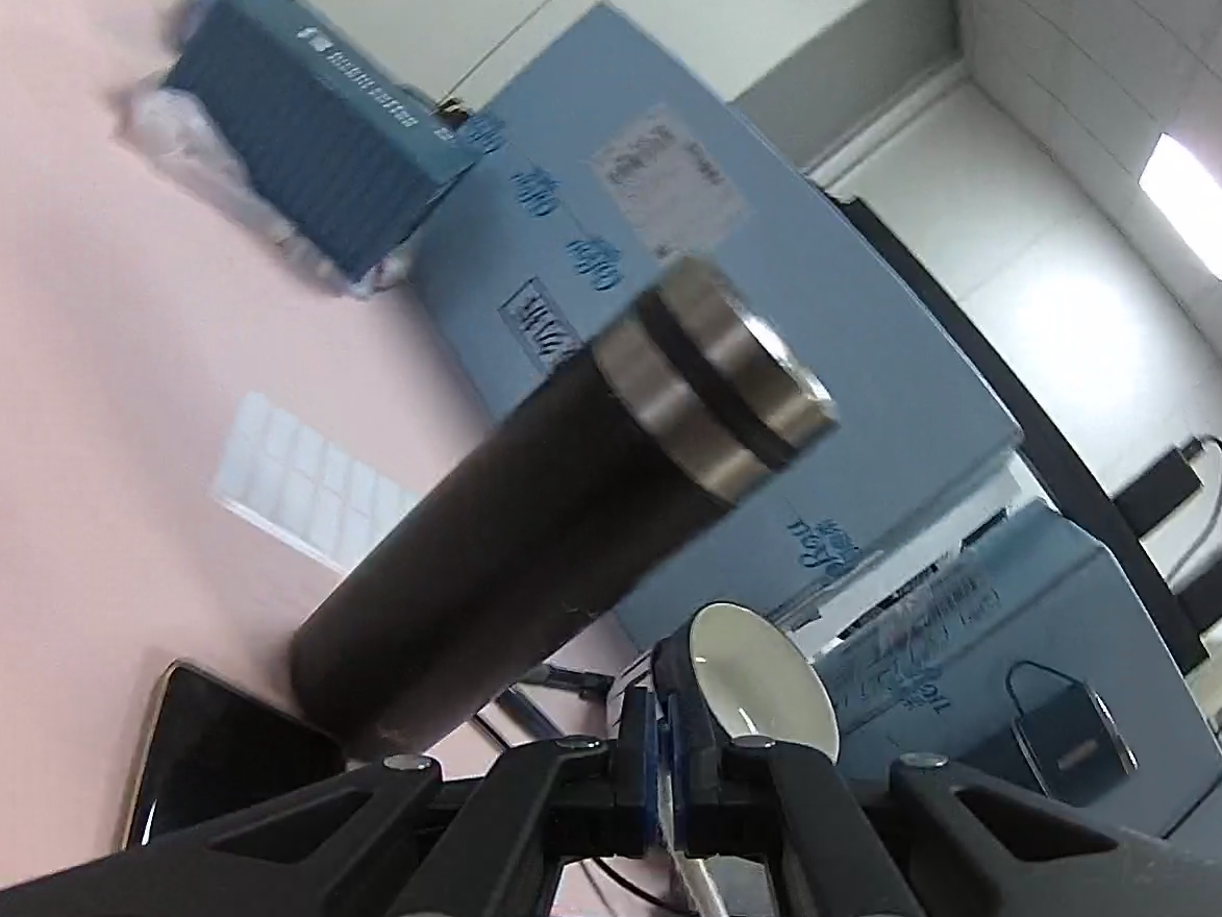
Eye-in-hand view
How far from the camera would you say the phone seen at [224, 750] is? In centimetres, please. I'd say 21.5 cm.
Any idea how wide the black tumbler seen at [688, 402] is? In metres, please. 0.065 m or so.
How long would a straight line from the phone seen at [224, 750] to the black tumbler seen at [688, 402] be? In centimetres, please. Roughly 18.0 cm in a straight line.
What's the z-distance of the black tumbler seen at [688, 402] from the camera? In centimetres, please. Its depth is about 20.9 cm.
